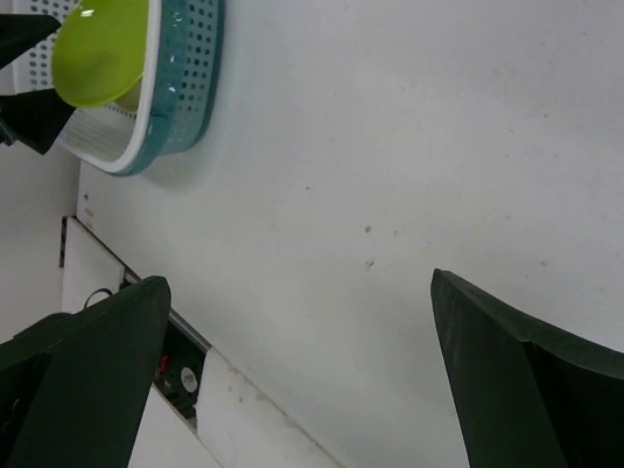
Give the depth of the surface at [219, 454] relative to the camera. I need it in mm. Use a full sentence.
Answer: The z-distance from the camera to the surface at [219, 454] is 517 mm.
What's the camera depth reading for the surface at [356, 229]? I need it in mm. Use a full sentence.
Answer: The estimated depth of the surface at [356, 229] from the camera is 360 mm.
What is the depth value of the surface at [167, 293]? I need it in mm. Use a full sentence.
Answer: The distance between the lens and the surface at [167, 293] is 152 mm.
